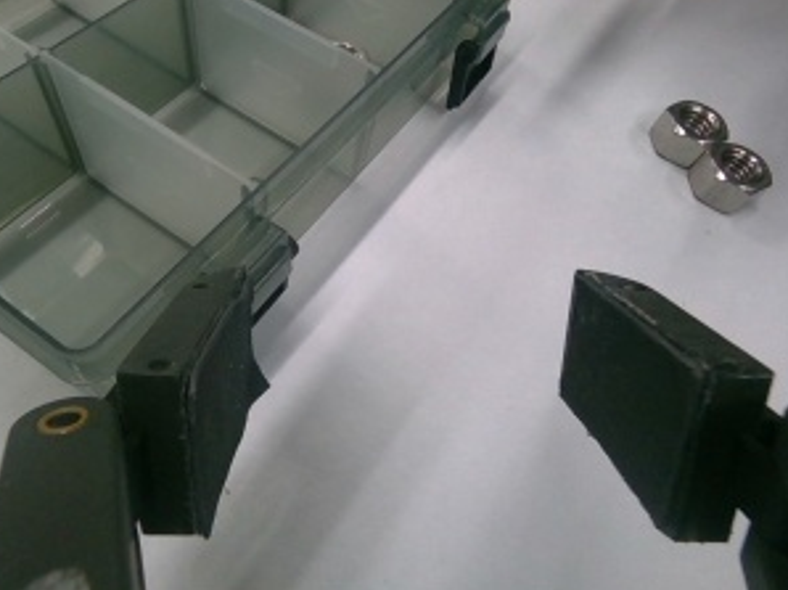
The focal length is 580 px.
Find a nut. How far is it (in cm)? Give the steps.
Position in the image: (688, 125)
Edges: (669, 107), (702, 151)
Size in the image = sqrt((702 - 669)^2 + (151 - 107)^2) = 55 px
Actual size ≈ 1.9 cm
Distance = focal length * actual size / size in the image = 580 * 1.9 / 55 = 20.0 cm
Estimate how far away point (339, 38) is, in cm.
20.4
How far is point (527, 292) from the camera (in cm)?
16.9
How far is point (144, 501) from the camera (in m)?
0.07
